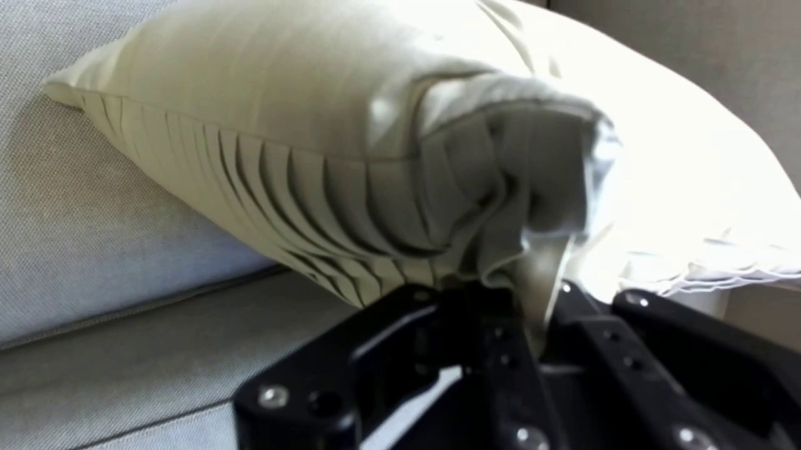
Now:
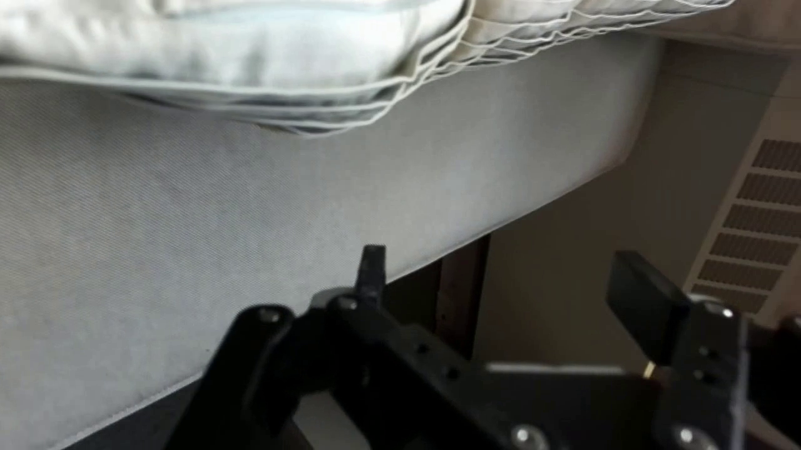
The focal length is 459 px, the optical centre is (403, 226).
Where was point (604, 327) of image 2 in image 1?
out of view
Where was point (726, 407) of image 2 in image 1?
on the gripper
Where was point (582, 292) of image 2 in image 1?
out of view
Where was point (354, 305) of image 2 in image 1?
on the gripper
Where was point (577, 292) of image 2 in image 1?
out of view
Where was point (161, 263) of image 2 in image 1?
out of view
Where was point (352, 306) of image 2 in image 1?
on the gripper
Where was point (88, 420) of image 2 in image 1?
out of view
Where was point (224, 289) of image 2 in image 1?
out of view
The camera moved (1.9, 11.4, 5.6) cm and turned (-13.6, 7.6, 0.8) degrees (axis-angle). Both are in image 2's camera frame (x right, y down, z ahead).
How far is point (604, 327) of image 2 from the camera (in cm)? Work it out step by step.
In image 1: out of view, so can't triangulate
Estimated depth ≈ 85.4 cm
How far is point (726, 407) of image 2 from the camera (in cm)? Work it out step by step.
In image 1: it moves with the camera, so can't triangulate
Estimated depth ≈ 7.6 cm
